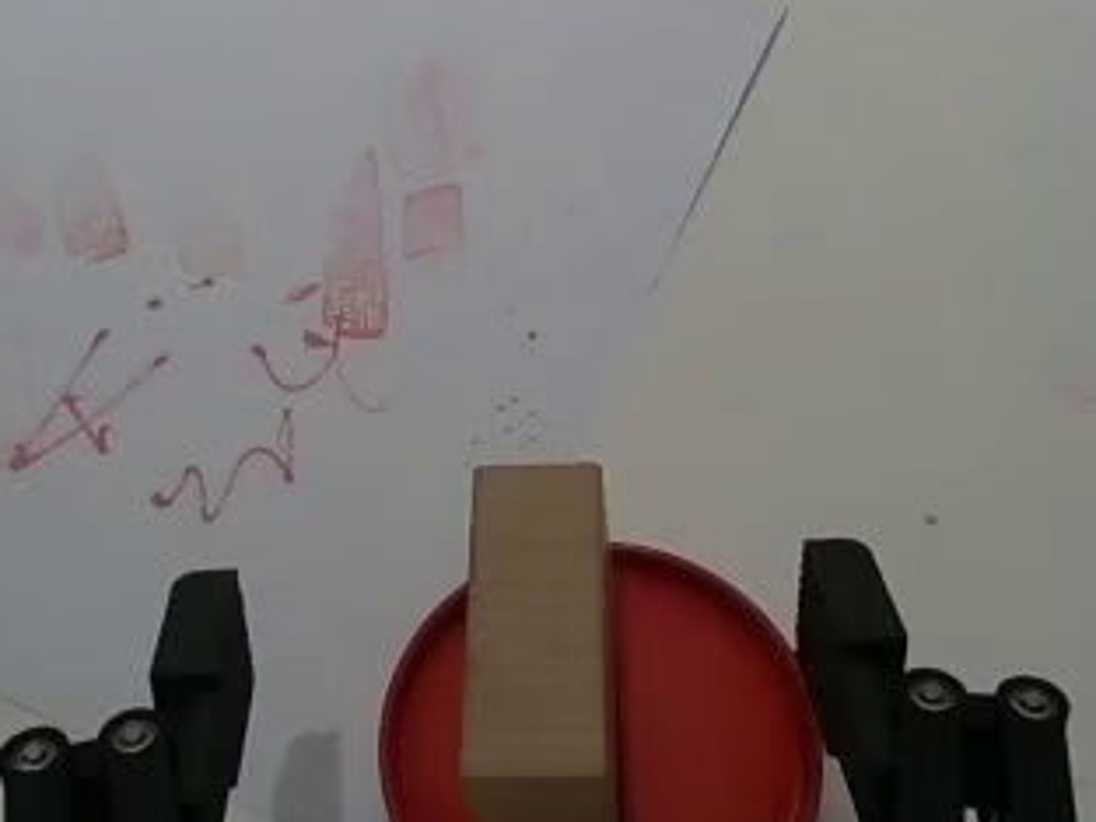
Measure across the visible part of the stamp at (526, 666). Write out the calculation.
Real size ≈ 1.8 cm
Edges: (467, 666), (611, 666)
Size in the image = 611 − 467 = 144 px
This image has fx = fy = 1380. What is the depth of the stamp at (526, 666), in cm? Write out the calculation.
Distance from the camera = focal length × real size ÷ size in the image = 1380 × 1.8 ÷ 144 = 17.2 cm
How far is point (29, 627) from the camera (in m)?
0.234
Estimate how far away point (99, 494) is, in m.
0.251
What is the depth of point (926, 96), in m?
0.310
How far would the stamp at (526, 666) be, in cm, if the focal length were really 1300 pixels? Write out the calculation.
Distance from the camera = focal length × real size ÷ size in the image = 1300 × 1.8 ÷ 144 = 16.2 cm
